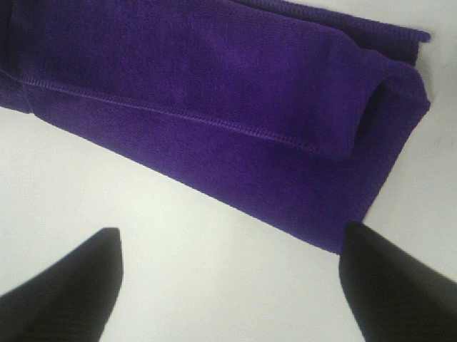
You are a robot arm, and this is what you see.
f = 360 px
**What's the planar correction from the current tool axis to the purple towel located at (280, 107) in millimeters?**
right 32 millimeters; up 26 millimeters

**Along the direction of approach, how far does the purple towel lie ahead of the tips in millimeters?**
104 millimeters

